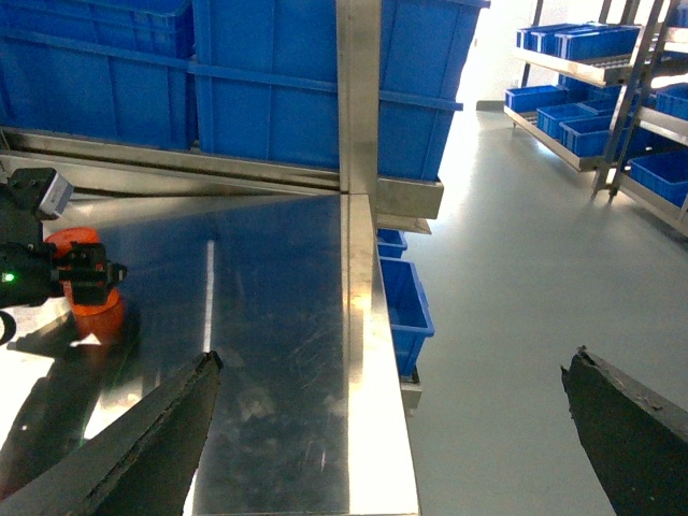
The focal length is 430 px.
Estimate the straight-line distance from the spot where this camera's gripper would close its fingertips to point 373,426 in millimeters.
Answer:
259

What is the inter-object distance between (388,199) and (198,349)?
500 millimetres

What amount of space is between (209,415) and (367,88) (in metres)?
0.645

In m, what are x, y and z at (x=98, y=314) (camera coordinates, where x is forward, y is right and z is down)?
(0.458, -0.269, 0.050)

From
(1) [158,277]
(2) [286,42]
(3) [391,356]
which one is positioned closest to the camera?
(3) [391,356]

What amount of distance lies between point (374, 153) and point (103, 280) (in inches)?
18.09

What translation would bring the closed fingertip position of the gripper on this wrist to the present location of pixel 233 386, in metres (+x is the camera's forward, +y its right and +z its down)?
(0.274, -0.111, 0.081)

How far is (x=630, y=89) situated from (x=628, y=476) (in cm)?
306.6

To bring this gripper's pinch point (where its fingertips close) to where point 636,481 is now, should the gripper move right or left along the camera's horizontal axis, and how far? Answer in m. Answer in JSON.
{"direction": "right", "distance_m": 0.043}

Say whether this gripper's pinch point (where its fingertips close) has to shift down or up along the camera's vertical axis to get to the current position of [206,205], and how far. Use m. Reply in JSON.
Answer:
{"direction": "up", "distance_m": 0.126}

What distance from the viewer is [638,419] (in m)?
0.076

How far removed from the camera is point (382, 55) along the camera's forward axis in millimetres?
712

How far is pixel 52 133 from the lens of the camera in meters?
0.773

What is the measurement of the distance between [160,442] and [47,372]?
39.4cm

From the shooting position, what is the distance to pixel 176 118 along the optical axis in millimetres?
821

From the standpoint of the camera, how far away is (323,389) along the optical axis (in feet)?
1.219

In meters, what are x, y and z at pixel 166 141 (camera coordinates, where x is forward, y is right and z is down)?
(0.843, -0.362, -0.249)

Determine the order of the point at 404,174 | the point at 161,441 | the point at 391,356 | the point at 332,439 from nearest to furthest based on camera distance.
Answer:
the point at 161,441 < the point at 332,439 < the point at 391,356 < the point at 404,174

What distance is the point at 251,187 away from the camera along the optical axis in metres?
0.757

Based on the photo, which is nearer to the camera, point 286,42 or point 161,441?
point 161,441

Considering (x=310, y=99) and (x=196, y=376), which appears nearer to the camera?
(x=196, y=376)

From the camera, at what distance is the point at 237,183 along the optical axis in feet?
2.492

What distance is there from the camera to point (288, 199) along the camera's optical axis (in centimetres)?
73.7

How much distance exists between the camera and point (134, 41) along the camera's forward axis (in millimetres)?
748

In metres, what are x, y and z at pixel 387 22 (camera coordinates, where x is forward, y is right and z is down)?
(0.684, 0.060, -0.394)

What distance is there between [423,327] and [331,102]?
609 millimetres

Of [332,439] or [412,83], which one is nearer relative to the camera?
[332,439]
